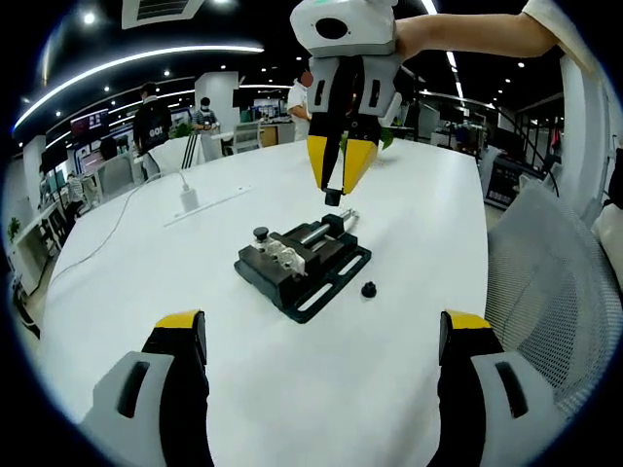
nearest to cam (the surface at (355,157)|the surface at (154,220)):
the surface at (355,157)
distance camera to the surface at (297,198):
485 millimeters
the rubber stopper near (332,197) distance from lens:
173 millimeters
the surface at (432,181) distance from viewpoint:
622 millimeters
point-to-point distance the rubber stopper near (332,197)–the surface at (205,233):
296 millimeters
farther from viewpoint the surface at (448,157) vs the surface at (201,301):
the surface at (448,157)
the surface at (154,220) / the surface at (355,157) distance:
528 millimeters
